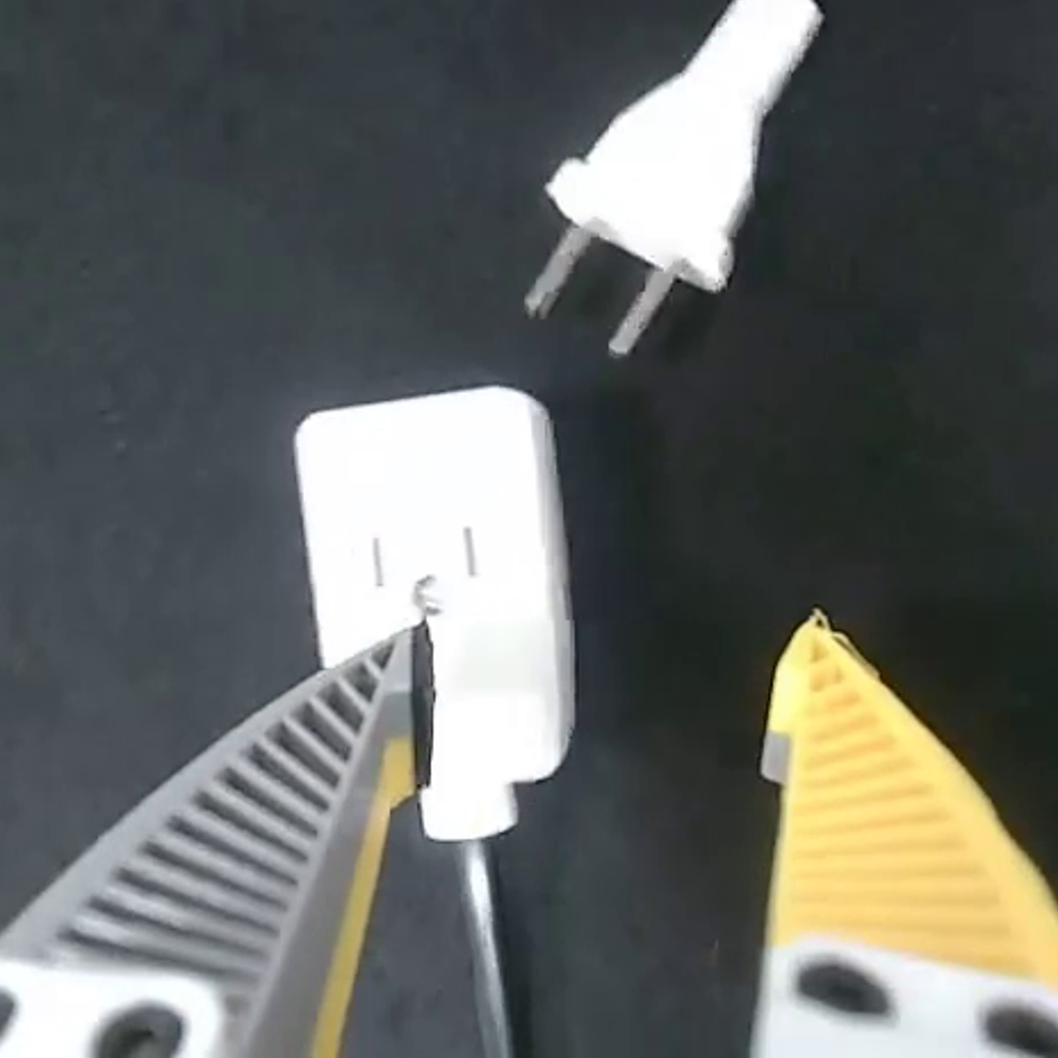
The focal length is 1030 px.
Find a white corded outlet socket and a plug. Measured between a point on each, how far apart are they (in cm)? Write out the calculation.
White corded outlet socket: at (432, 493), depth ≈ 13.5 cm
Plug: at (660, 190), depth ≈ 13.5 cm
Offset in the image plane ≈ 4.9 cm
Depth offset = 13.5 - 13.5 = 0.0 cm
Total distance = √(offset in the image plane² + depth offset²) = √(4.9² + 0.0²) = 4.9 cm
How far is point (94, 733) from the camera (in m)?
0.163
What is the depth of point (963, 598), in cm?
14.0
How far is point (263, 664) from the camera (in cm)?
15.8
